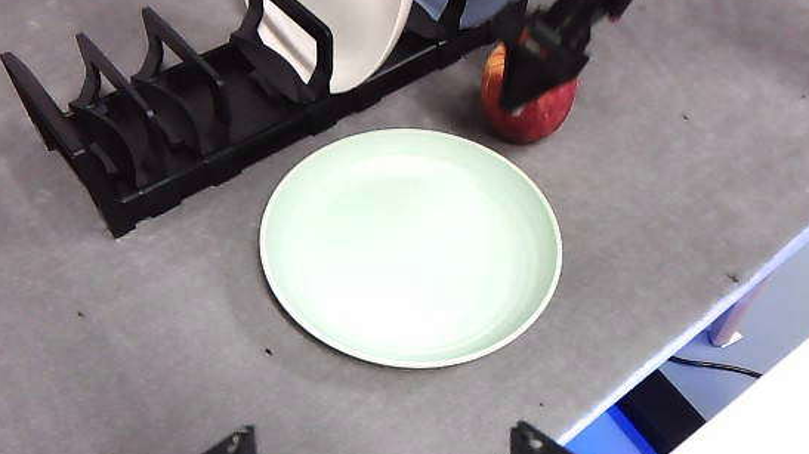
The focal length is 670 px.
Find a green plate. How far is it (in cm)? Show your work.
Location: (411, 247)
Endpoints: (261, 248), (559, 248)
Size in pixels = 559 − 261 = 298 px
Physical size ≈ 19.9 cm
Depth = focal length × physical size ÷ size in pixels = 670 × 19.9 ÷ 298 = 44.7 cm
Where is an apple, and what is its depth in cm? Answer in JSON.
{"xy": [537, 119], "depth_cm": 50.2}
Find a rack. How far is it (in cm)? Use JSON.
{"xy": [178, 129], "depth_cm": 50.7}
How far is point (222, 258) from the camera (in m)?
0.468
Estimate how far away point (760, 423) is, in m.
0.414
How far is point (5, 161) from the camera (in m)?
0.508
